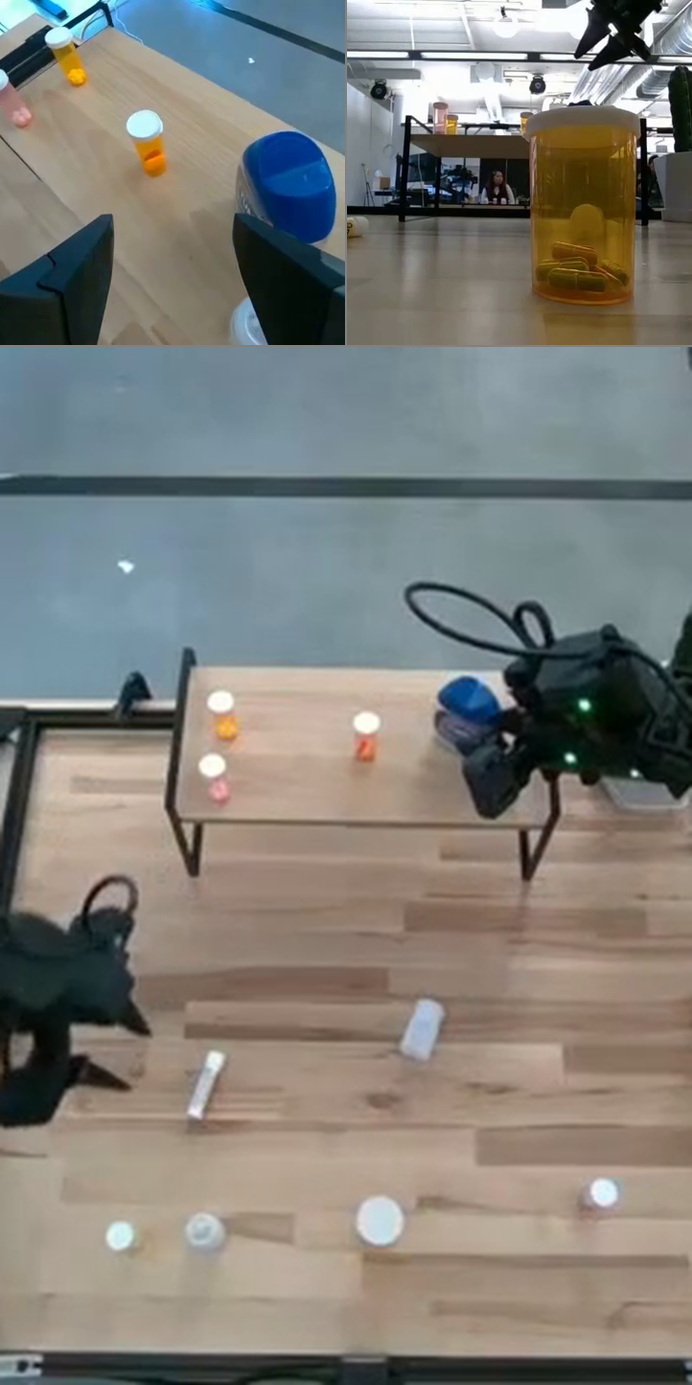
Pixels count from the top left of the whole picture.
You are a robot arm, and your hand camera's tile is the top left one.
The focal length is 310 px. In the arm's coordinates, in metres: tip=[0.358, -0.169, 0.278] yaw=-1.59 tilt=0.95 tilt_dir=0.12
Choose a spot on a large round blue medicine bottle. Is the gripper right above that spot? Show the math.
Large round blue medicine bottle: at (288, 187)
Spot straight below the gripper: (198, 302)
Offset right in the image ~ 0.053 m
Offset up in the image ~ 0.038 m
Image right, in the arm's axes = (cos(yaw), sin(yaw)) = (cos(-1.59), sin(-1.59)) = (-0.019, -1.000)
Image up, in the arm's axes = (-sin(yaw), cos(yaw)) = (1.000, -0.019)
Move = offset right * image right + offset up * image up = 0.053 * (-0.019, -1.000) + 0.038 * (1.000, -0.019) = (0.037, -0.054) m
Goal = tip + move = (0.358, -0.169) + (0.037, -0.054) = (0.395, -0.223) m
Distance to move = sqrt(0.037**2 + (-0.054)**2) = 0.065 m
Lined up (within 0.02 m)? 0.065 >= 0.02, so no
